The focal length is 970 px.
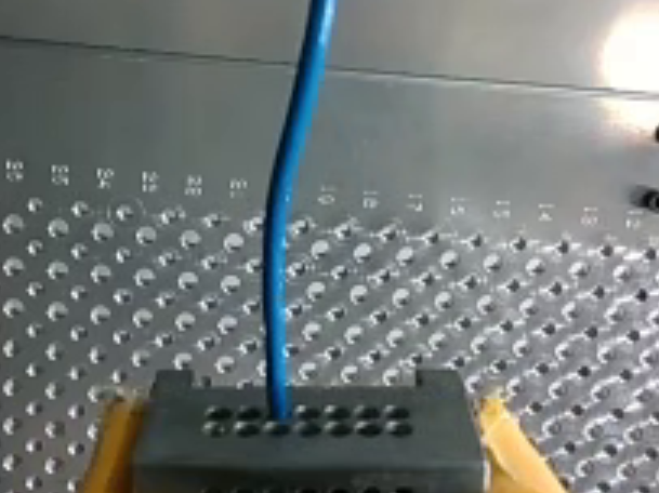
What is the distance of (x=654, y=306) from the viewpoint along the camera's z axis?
0.46 m

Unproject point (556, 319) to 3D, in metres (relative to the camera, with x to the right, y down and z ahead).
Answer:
(0.106, 0.034, 0.462)

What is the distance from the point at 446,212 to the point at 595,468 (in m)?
0.15

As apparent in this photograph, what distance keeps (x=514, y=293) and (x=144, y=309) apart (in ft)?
0.57

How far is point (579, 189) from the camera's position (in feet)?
1.47

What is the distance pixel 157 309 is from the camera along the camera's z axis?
45.3 centimetres

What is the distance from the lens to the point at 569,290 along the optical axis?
45.9 cm

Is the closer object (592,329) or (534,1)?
(534,1)

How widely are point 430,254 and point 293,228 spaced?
6.4 cm

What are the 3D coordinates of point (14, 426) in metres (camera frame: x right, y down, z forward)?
(-0.154, 0.088, 0.468)

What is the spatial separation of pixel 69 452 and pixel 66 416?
19mm

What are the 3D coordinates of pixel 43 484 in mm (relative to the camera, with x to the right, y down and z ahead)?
(-141, 118, 473)

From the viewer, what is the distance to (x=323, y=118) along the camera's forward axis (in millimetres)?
434

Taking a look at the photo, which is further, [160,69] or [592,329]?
[592,329]

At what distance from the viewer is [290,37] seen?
0.42 meters

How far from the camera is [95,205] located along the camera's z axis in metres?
0.44

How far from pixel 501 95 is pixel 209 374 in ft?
0.61

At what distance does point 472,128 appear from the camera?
437 millimetres

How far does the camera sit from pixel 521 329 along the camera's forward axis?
1.518 feet

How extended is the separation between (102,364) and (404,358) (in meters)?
0.14
